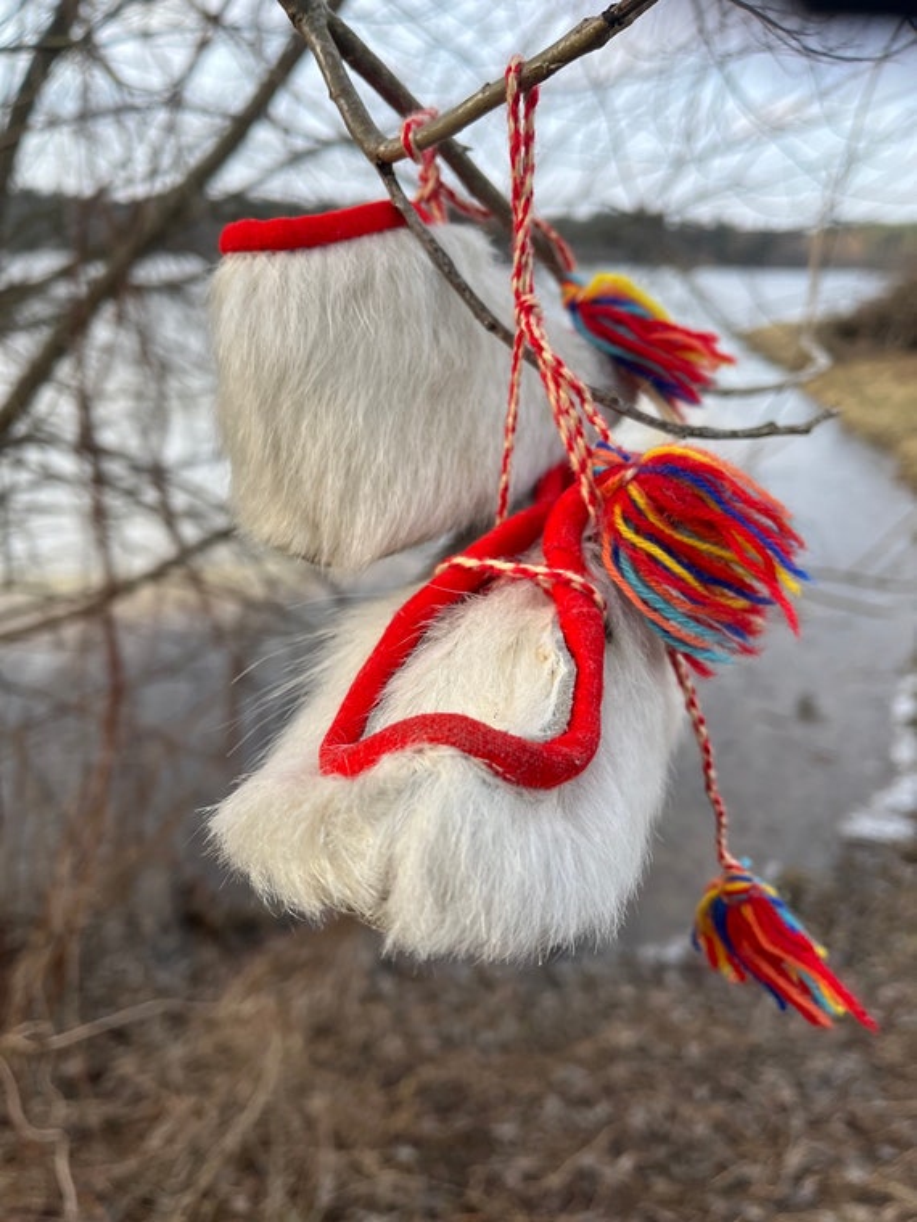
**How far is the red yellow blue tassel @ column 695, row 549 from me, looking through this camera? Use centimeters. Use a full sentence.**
Relative to the camera, the red yellow blue tassel @ column 695, row 549 sits at a depth of 29.0 cm.

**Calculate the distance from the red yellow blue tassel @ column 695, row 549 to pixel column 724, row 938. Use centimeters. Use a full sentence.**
Measured point to point, the red yellow blue tassel @ column 695, row 549 and pixel column 724, row 938 are 13.4 cm apart.

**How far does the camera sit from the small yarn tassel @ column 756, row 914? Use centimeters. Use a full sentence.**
The small yarn tassel @ column 756, row 914 sits 36.4 cm from the camera.

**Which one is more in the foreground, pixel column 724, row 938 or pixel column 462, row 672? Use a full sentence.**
From the camera's viewpoint, the closer of pixel column 724, row 938 and pixel column 462, row 672 is pixel column 462, row 672.

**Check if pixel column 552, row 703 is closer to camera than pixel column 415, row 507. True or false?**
true

